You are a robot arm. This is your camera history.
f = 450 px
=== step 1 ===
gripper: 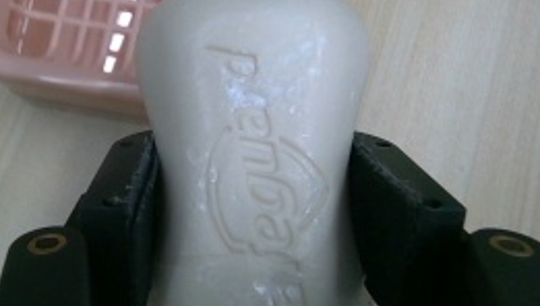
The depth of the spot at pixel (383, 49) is 174 millimetres.
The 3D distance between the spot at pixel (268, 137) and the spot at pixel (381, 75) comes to 109 millimetres.
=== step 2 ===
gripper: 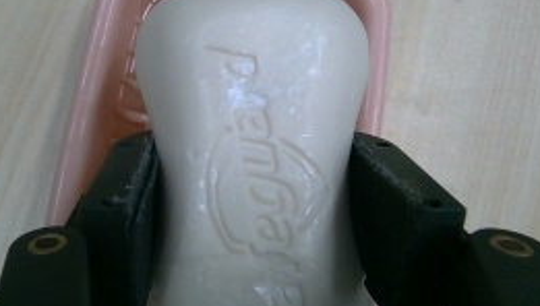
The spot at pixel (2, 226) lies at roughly 140 millimetres from the camera.
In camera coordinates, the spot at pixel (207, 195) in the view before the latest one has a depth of 73 millimetres.
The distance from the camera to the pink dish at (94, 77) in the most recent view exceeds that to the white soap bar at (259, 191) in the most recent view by 48 millimetres.
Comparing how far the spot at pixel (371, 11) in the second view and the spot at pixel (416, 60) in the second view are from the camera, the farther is the spot at pixel (416, 60) in the second view.
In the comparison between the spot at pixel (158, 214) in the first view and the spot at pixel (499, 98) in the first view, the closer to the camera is the spot at pixel (158, 214) in the first view.
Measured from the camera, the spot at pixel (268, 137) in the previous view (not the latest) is 75 millimetres away.
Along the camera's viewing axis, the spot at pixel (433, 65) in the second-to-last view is 175 millimetres out.
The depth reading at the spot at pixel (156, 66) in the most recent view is 78 millimetres.
